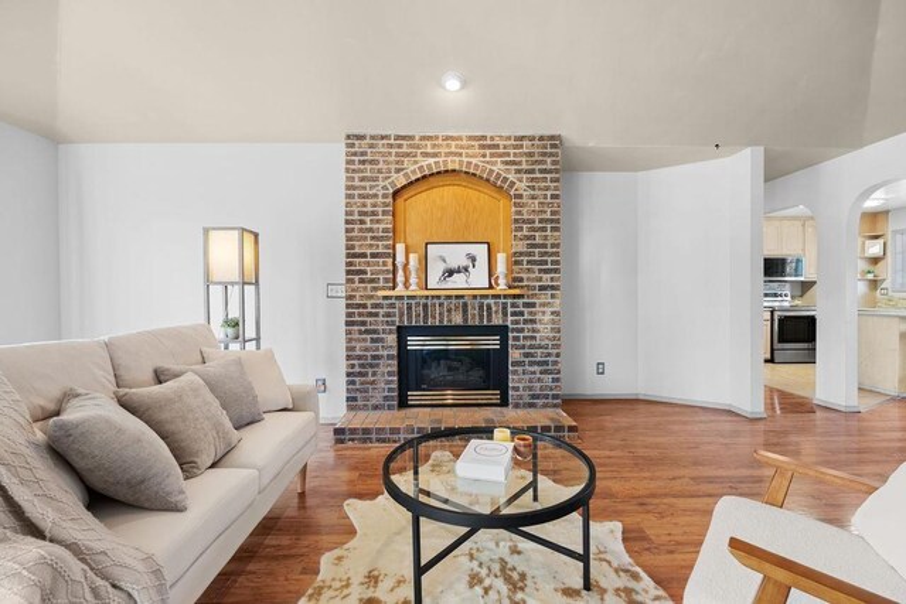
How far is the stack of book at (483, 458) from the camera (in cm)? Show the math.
Opposite edges: (456, 461), (512, 461)
True size ≈ 21.8 cm
Size in the image = 512 - 456 = 56 px
Focal length ≈ 420 px
Depth = focal length * true size / size in the image = 420 * 21.8 / 56 = 163.5 cm
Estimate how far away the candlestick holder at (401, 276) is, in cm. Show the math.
Opposite edges: (400, 262), (400, 290)
True size ≈ 24.4 cm
Size in the image = 290 - 262 = 28 px
Depth = focal length * true size / size in the image = 420 * 24.4 / 28 = 366.0 cm
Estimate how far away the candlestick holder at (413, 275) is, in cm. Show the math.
Opposite edges: (414, 263), (414, 290)
True size ≈ 22.5 cm
Size in the image = 290 - 263 = 27 px
Depth = focal length * true size / size in the image = 420 * 22.5 / 27 = 350.0 cm
